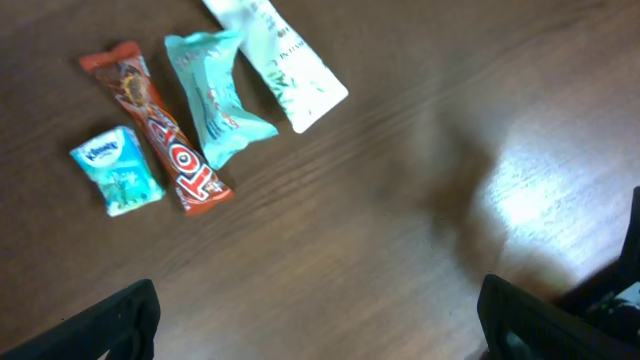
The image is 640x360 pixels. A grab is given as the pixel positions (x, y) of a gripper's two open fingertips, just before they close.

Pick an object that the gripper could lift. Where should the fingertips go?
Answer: [[111, 127], [141, 212]]

